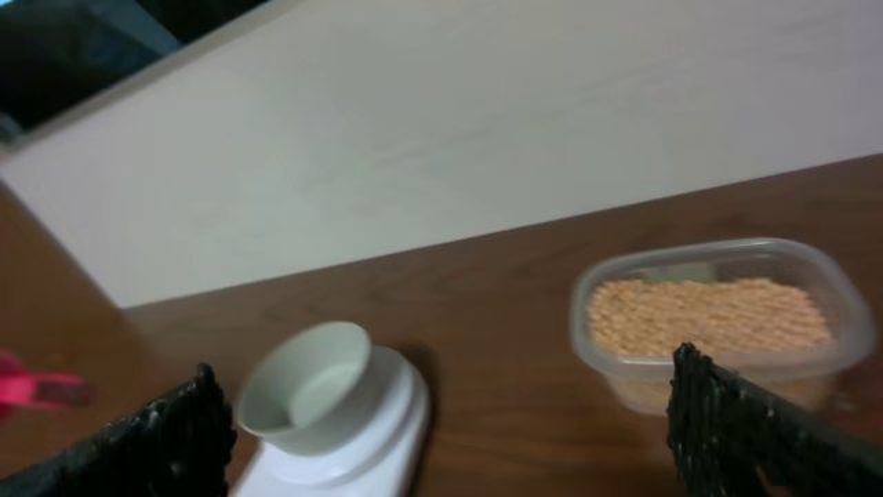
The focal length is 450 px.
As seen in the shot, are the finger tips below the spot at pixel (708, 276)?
yes

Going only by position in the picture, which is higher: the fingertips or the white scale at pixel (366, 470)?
the fingertips

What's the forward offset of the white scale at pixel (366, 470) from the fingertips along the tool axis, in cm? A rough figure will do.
16 cm

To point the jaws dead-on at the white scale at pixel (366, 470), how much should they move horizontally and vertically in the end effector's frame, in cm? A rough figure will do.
left: 5 cm, down: 22 cm

